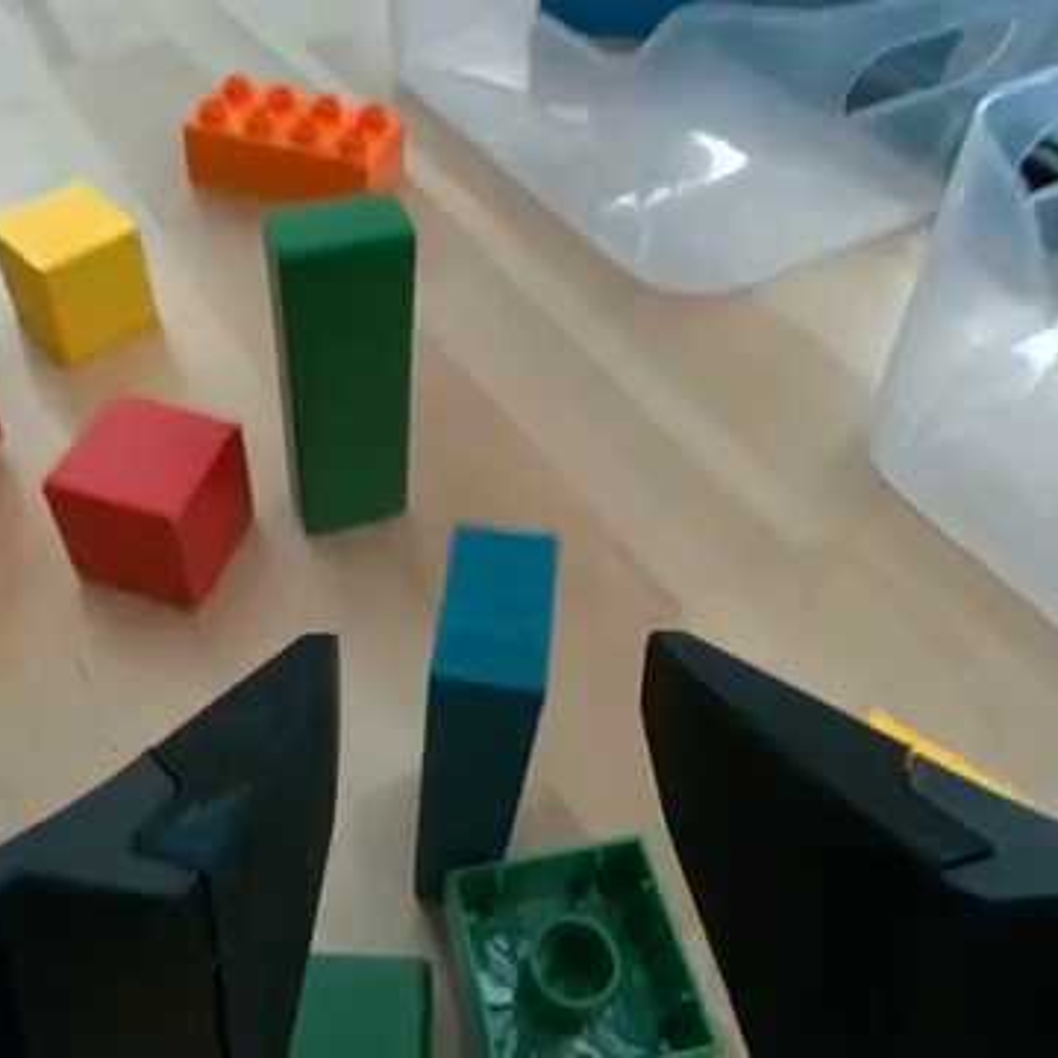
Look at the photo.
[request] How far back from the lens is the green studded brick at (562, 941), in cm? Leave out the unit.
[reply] 14.2
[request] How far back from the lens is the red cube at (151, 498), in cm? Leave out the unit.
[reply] 18.4
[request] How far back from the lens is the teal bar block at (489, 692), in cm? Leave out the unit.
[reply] 11.0
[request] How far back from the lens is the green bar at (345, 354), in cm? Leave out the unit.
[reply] 17.8
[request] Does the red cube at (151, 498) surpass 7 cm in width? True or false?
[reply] false
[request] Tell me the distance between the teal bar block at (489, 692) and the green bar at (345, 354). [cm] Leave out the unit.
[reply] 8.8
